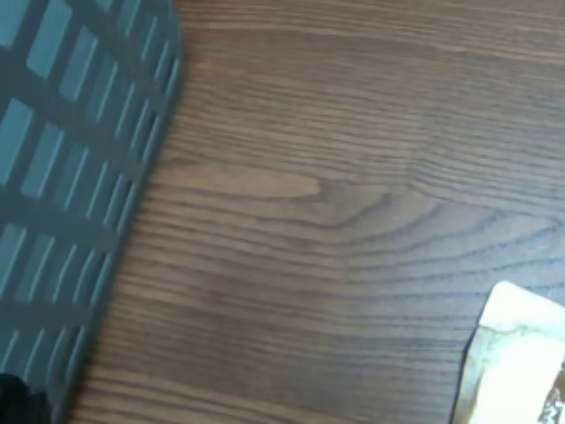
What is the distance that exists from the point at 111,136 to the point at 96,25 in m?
0.06

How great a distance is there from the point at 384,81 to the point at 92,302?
19.8 centimetres

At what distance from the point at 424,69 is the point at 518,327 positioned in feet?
0.50

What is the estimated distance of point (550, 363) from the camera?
31.0 cm

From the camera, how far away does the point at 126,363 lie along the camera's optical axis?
347 millimetres

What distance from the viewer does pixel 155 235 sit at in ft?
1.18

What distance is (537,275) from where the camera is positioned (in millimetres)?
321

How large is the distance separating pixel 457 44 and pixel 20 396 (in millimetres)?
317

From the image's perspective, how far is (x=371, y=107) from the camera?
0.35 meters

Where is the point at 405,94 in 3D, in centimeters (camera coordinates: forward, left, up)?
(35.2, -7.1, 6.8)

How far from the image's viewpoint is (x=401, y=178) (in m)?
0.34

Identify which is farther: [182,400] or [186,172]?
[186,172]

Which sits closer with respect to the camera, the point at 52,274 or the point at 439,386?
the point at 52,274

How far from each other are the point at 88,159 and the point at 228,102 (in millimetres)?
117

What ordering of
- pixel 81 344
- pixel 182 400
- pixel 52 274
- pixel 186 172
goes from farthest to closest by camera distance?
1. pixel 186 172
2. pixel 182 400
3. pixel 81 344
4. pixel 52 274

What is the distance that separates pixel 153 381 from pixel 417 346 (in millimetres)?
142

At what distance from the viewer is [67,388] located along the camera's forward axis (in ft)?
1.04

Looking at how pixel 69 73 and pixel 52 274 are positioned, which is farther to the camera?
pixel 52 274

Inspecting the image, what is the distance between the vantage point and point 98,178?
0.933 ft

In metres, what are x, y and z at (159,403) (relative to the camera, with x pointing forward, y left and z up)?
(0.340, 0.065, -0.102)

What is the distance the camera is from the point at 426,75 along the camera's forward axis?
352 millimetres

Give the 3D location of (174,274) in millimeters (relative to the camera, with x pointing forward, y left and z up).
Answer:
(352, 59, -34)

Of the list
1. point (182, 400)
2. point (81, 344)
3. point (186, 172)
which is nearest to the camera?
point (81, 344)
